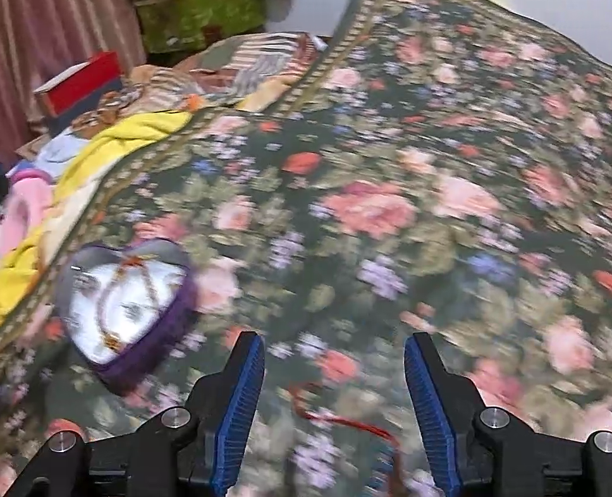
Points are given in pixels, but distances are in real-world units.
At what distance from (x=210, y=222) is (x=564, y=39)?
74.9 centimetres

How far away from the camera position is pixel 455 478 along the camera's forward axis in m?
0.06

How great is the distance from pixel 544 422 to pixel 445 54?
1.990ft

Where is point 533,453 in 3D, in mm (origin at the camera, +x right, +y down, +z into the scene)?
(44, 40, 59)

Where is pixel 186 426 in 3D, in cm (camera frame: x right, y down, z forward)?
(-2.5, 3.7, 7.3)

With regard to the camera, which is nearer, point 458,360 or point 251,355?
point 251,355

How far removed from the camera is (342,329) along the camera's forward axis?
9.27 inches

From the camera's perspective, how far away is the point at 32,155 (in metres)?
0.99

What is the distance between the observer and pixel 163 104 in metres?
0.81

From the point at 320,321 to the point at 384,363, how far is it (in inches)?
1.87

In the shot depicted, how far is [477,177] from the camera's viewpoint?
30.1 centimetres

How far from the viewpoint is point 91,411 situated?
0.673 ft

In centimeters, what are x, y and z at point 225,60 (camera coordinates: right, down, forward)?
(-24.5, -55.4, 104.8)

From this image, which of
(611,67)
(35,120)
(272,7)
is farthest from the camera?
(272,7)

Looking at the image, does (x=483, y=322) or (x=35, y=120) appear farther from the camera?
(x=35, y=120)

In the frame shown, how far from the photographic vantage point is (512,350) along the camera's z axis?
0.668 ft

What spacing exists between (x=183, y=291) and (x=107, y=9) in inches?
70.44

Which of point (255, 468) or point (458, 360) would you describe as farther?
point (458, 360)

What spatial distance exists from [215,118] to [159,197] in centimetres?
14.3

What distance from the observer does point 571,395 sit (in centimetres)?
17.3

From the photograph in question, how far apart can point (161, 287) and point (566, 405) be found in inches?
10.07

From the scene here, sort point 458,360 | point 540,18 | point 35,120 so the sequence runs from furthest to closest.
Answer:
point 35,120
point 540,18
point 458,360

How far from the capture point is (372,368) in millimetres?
222
